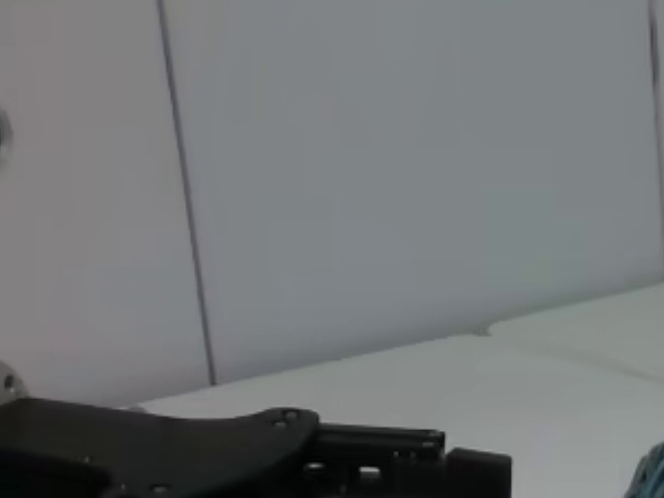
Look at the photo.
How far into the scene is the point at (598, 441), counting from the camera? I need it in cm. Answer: 69.5cm.
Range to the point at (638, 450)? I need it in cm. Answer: 66.8cm.
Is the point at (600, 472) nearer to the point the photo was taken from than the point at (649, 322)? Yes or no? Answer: Yes.
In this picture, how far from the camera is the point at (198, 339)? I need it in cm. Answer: 92.5cm.
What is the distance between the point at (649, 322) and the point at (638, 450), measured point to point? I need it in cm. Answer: 28.3cm.
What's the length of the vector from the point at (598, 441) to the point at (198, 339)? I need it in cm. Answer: 32.8cm.
